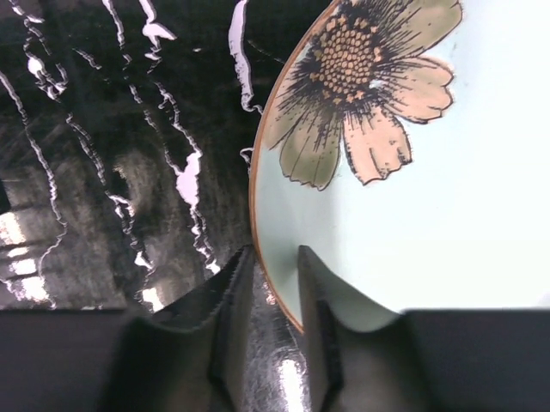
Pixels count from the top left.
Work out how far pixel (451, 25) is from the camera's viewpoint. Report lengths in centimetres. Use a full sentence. From where the picture was taken, pixel (451, 25) is about 14.6 cm away.
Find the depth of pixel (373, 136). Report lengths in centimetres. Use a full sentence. By my estimate, pixel (373, 136) is 15.8 cm from the camera.
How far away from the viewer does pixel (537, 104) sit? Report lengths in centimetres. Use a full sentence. Pixel (537, 104) is at a depth of 16.4 cm.
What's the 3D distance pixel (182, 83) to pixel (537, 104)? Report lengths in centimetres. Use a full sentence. The segment joining pixel (182, 83) and pixel (537, 104) has a length of 17.4 cm.
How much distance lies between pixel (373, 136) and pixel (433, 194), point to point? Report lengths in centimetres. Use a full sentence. As the crow flies, pixel (373, 136) to pixel (433, 194) is 4.6 cm.
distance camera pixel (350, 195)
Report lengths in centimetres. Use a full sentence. The range from the camera to pixel (350, 195) is 16.4 cm.
